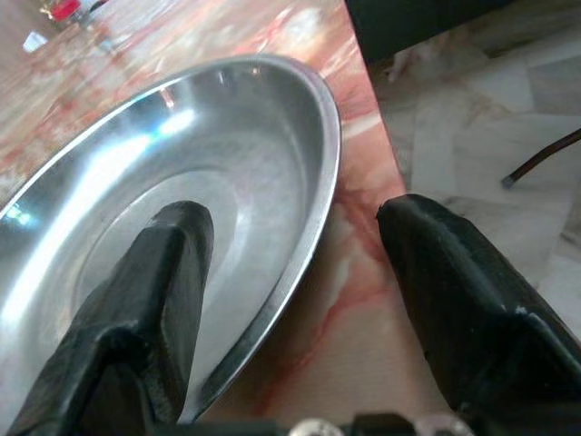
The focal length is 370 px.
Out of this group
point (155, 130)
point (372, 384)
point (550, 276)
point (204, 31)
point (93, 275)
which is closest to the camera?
point (372, 384)

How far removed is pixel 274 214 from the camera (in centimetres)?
14.3

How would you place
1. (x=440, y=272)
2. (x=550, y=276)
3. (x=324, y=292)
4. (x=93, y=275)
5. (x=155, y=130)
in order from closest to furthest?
1. (x=440, y=272)
2. (x=324, y=292)
3. (x=93, y=275)
4. (x=155, y=130)
5. (x=550, y=276)

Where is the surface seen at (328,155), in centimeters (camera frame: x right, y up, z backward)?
(1.2, 1.7, -10.8)

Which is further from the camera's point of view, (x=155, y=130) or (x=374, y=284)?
(x=155, y=130)

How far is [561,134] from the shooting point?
0.902m

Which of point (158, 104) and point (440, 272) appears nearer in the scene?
point (440, 272)

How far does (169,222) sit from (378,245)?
6.4 centimetres

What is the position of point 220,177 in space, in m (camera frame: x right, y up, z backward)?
(-0.033, 0.017, -0.176)

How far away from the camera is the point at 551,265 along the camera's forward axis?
2.587 feet

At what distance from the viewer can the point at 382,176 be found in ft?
0.435

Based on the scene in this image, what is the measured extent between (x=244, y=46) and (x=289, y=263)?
9.79 inches

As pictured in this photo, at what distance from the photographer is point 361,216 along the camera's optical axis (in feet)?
0.412

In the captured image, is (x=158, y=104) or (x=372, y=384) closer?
(x=372, y=384)

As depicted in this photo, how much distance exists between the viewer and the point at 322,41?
0.740ft

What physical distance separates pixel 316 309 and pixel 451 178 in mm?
982

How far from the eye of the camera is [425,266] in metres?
0.074

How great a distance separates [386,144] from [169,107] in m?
0.121

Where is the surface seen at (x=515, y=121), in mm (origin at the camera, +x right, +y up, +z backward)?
(617, 251, -985)

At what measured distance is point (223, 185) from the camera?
0.172 m

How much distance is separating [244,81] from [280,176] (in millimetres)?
56

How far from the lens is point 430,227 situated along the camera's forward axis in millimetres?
74
